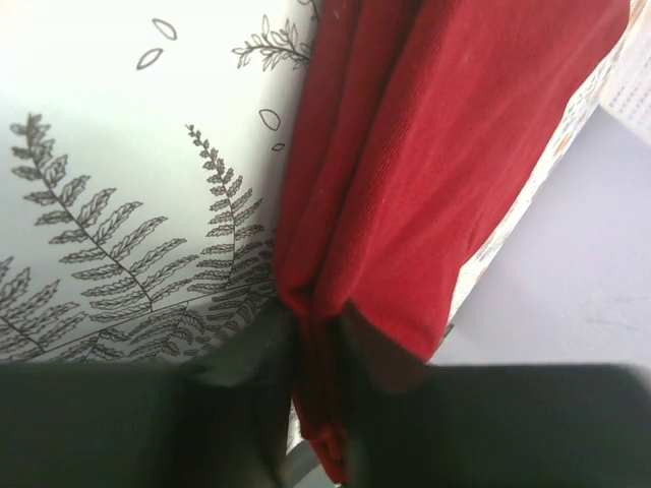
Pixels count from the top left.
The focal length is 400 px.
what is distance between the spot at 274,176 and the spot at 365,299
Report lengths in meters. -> Close to 0.068 m.
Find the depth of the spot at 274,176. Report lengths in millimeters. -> Looks like 109 mm.
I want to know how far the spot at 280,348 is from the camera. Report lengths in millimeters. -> Roughly 88 mm from the viewpoint.
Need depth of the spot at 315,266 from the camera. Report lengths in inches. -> 4.4 in from the camera.
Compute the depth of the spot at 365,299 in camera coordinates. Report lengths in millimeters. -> It's about 155 mm away.
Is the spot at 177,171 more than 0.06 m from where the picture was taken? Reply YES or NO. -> YES
